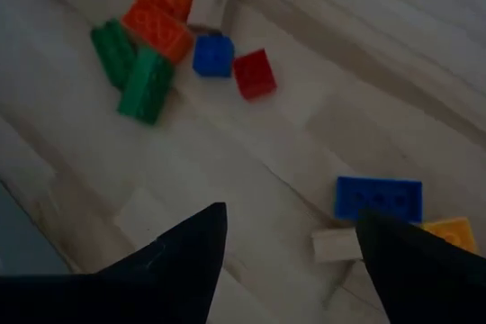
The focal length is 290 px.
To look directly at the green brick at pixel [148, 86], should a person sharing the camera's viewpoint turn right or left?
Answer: left
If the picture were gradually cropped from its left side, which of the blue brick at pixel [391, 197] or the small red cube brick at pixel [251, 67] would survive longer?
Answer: the blue brick
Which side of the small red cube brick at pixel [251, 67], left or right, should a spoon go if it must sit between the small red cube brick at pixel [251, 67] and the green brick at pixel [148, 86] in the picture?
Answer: left
